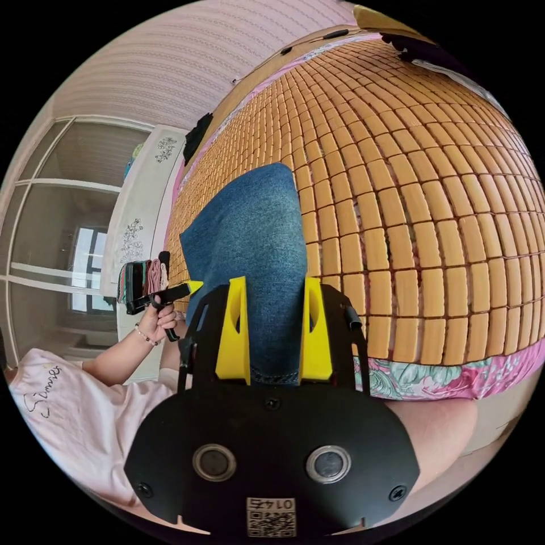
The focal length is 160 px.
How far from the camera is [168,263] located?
2.767ft

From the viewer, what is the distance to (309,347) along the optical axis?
68 mm

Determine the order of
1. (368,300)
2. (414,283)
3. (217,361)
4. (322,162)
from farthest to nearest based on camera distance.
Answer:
(322,162), (368,300), (414,283), (217,361)

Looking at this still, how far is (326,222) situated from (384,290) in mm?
89

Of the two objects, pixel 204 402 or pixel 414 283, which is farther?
pixel 414 283

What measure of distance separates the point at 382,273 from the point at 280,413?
0.411 ft

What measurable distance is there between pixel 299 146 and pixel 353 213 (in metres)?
0.153

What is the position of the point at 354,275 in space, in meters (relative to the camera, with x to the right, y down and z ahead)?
(0.074, -0.002, 0.133)

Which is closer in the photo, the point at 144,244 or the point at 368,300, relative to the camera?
the point at 368,300

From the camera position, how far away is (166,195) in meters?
1.133

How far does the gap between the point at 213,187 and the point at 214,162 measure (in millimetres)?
156

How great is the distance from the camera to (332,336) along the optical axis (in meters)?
0.072

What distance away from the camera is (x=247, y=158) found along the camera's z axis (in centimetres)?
31.1

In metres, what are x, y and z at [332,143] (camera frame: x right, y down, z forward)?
(0.077, -0.170, 0.151)

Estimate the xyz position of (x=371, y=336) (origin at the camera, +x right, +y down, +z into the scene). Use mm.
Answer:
(85, 51, 115)

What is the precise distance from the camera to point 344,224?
14.2 centimetres

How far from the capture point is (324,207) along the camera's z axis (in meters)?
0.161

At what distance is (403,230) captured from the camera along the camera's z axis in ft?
0.336

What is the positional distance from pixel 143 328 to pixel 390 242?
1.475ft

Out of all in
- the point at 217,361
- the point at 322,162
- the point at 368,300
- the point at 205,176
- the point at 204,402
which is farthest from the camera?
the point at 205,176

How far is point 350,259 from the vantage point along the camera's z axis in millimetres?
136

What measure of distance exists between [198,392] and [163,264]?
98.4cm

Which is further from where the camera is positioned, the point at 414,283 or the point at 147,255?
the point at 147,255
